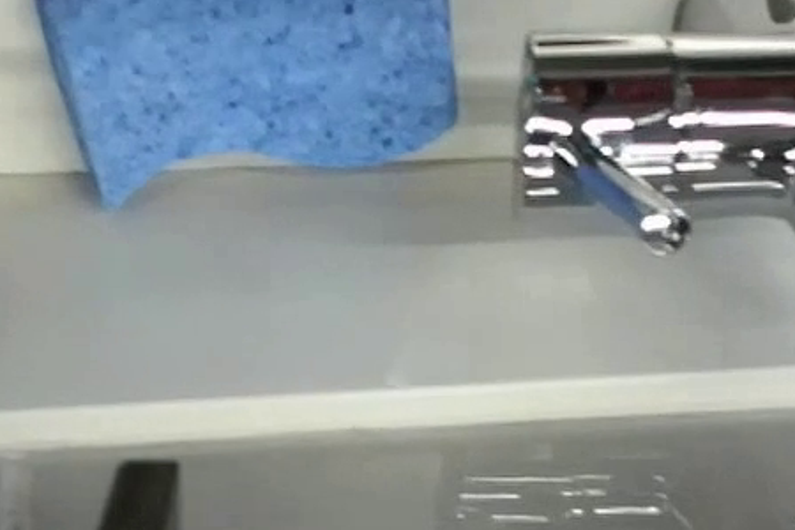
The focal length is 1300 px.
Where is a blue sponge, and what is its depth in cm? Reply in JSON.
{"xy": [242, 46], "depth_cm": 34.9}
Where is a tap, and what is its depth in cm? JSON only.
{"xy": [792, 112], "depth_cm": 31.4}
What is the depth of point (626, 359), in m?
0.34
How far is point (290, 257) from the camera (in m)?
0.37
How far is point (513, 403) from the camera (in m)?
0.34
